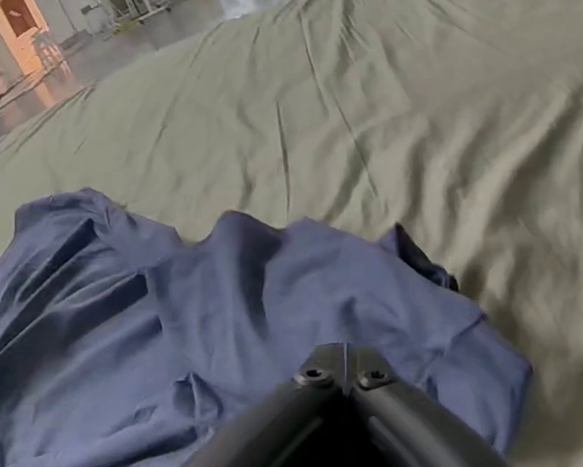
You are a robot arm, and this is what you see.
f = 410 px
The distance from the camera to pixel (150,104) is 730 millimeters.
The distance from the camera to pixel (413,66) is 472 millimeters.
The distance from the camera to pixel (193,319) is 286 millimeters.
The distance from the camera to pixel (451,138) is 357 millimeters.
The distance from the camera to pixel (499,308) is 235 millimeters.
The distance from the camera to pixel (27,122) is 1171 millimeters.
